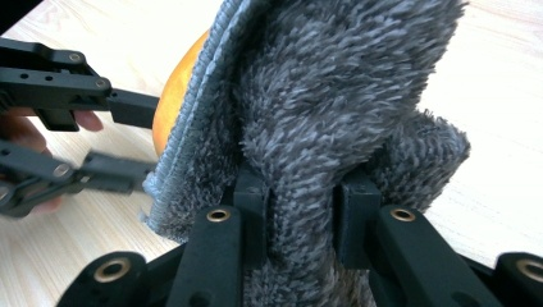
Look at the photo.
[request] how far is it the grey fluffy towel at [333, 96] to the spot at pixel [525, 137]
Round it.
[reply] 7 in
[request] How far is the grey fluffy towel at [333, 96] from where the picture was taken? Round it.
[reply] 3 in
[request] Depth of the spot at pixel [482, 68] minus depth of the spot at pixel [208, 110]? Round it.
[reply] 5 in
[request] Compute the depth of the spot at pixel [277, 13] in camera coordinates. Round it.
[reply] 3 in
[request] Any idea how far the spot at pixel [482, 68] is from the spot at pixel [413, 227]? Round it.
[reply] 8 in
[request] Depth estimate for the spot at pixel [92, 255], please. Round it.
[reply] 8 in
